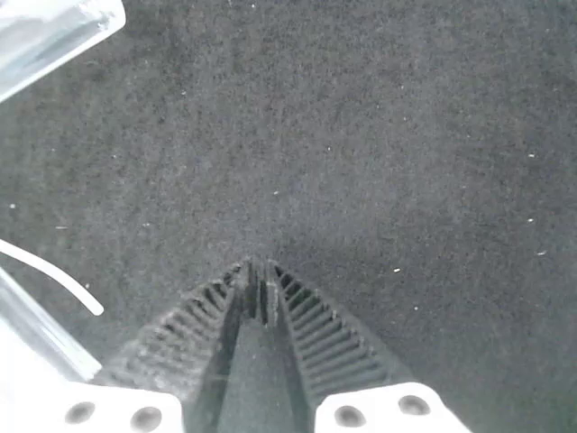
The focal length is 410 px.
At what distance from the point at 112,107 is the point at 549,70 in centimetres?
16.3

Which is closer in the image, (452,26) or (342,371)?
(342,371)

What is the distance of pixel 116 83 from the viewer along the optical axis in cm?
15.2

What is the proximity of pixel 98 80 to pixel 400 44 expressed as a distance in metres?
0.113

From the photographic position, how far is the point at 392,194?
0.152 metres

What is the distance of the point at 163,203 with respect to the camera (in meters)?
0.150

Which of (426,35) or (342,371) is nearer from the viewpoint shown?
(342,371)

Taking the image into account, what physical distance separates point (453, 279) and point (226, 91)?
11.0 centimetres

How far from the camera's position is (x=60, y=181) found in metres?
0.150

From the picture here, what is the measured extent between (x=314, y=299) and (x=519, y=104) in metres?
0.109

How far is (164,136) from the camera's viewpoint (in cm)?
15.2

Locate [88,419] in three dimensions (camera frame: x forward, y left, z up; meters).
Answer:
(0.074, 0.037, -0.037)

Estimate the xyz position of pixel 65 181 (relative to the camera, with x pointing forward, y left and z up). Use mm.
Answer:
(150, 85, 13)

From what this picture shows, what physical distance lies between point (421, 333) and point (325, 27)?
0.389ft

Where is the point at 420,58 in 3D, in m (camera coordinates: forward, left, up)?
(0.153, -0.047, 0.059)

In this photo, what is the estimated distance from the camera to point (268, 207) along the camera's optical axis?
151mm

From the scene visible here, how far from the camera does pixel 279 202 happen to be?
15.1cm

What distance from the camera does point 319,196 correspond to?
0.152 meters

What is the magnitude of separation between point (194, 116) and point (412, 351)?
0.120m

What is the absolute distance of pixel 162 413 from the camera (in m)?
0.074

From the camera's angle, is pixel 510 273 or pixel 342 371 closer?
pixel 342 371
